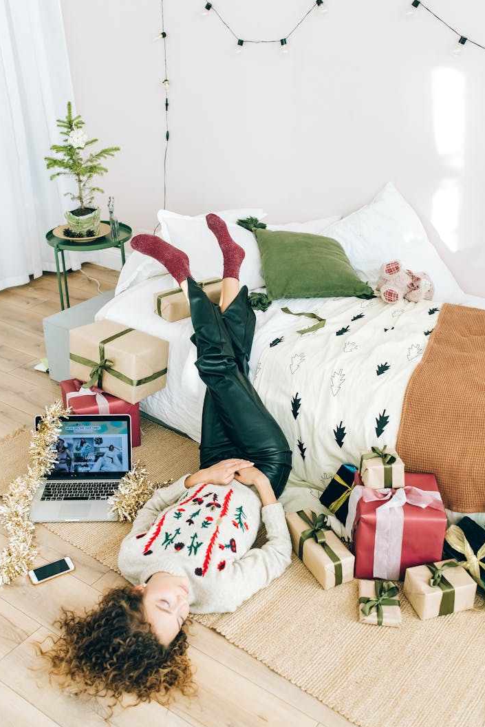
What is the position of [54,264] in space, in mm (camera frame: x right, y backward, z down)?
(-1158, -3940, -606)

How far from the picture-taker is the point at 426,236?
2794 millimetres

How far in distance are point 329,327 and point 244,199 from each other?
123cm

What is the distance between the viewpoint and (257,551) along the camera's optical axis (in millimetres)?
1792

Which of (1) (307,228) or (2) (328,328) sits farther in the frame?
(1) (307,228)

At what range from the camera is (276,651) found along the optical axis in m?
1.64

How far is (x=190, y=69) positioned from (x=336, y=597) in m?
2.60

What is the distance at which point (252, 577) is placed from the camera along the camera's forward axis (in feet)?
5.64

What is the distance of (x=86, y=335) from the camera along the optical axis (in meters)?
2.38

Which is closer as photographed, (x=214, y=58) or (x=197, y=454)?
(x=197, y=454)

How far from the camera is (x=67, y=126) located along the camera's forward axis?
9.42 feet

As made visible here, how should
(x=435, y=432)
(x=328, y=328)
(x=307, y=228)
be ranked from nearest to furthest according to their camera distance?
1. (x=435, y=432)
2. (x=328, y=328)
3. (x=307, y=228)

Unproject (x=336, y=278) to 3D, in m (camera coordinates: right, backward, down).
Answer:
(0.37, -2.53, -0.33)

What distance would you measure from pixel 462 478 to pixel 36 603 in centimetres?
125

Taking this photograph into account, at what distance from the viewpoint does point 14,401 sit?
271 cm

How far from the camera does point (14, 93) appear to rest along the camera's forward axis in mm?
3468

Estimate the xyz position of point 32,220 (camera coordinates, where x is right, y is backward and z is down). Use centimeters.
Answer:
(-122, -374, -83)

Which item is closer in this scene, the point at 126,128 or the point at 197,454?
the point at 197,454

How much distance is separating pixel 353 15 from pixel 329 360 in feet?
5.04

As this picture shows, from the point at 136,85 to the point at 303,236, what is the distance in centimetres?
145

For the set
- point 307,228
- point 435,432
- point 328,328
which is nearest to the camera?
point 435,432

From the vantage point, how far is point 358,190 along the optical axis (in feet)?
9.62

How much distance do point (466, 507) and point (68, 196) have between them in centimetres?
295
